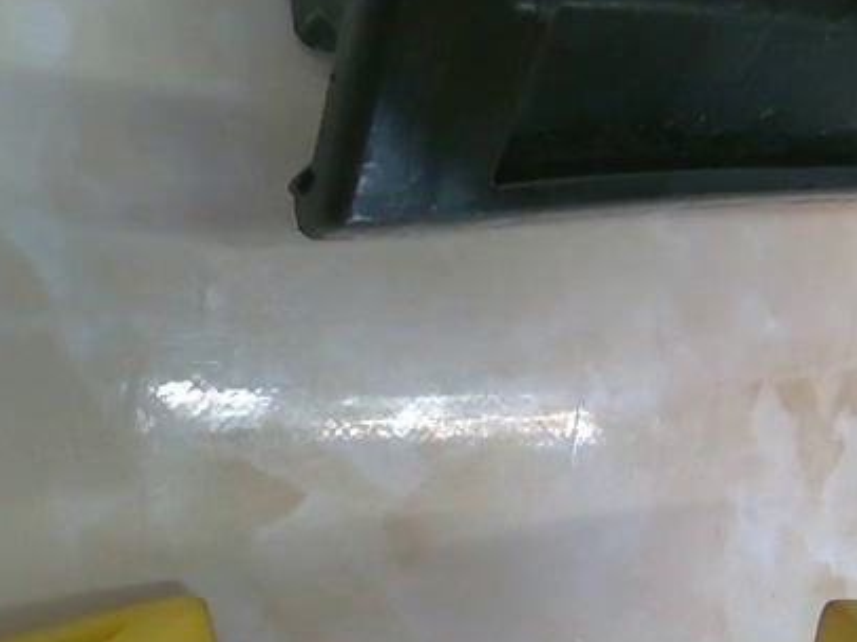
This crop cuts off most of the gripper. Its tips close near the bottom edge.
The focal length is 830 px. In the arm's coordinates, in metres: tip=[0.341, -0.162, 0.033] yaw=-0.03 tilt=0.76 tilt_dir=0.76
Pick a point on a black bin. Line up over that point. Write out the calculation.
Black bin: at (416, 53)
Where the gripper would land: (435, 600)
Gap right in the image ≈ -0.026 m
Gap up in the image ≈ 0.054 m
Image right, in the arm's axes = (cos(yaw), sin(yaw)) = (cos(-0.03), sin(-0.03)) = (1.000, -0.030)
Image up, in the arm's axes = (-sin(yaw), cos(yaw)) = (0.030, 1.000)
Move = gap right × image right + gap up × image up = -0.026 × (1.000, -0.030) + 0.054 × (0.030, 1.000) = (-0.024, 0.055) m
Target = tip + move = (0.341, -0.162) + (-0.024, 0.055) = (0.317, -0.107) m
Length of the move = √((-0.024)² + 0.055²) = 0.060 m
Already lined up (within 0.02 m)? 0.060 ≥ 0.02, so no
